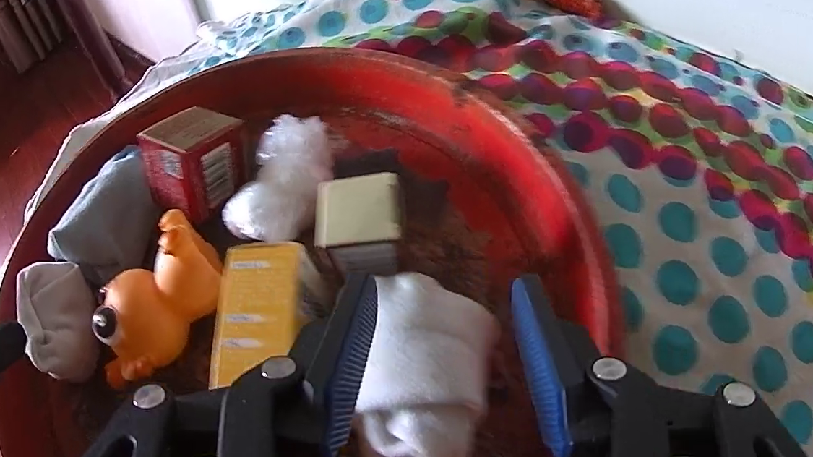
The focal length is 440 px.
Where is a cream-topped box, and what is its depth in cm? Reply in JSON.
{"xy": [358, 218], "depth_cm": 15.2}
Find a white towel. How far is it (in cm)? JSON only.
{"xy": [424, 359], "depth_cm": 13.2}
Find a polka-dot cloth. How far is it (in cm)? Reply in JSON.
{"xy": [738, 244], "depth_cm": 20.0}
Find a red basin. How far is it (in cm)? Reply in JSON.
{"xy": [552, 187], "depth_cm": 19.0}
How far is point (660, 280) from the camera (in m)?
0.193
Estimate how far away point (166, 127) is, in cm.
20.3
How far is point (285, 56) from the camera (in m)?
0.263
